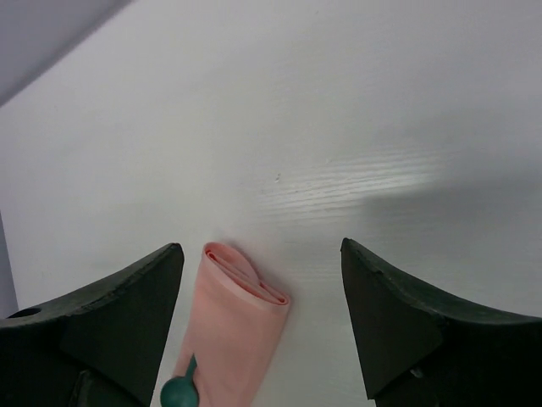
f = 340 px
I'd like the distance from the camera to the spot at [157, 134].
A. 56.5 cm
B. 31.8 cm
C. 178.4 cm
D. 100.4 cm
B

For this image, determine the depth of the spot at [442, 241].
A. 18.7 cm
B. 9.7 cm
A

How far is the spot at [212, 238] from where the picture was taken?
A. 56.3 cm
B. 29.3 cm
B

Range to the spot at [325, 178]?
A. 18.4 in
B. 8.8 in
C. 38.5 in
B

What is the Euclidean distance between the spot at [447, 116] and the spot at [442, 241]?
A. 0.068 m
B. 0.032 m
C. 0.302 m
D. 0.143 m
A

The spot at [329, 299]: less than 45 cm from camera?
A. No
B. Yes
B

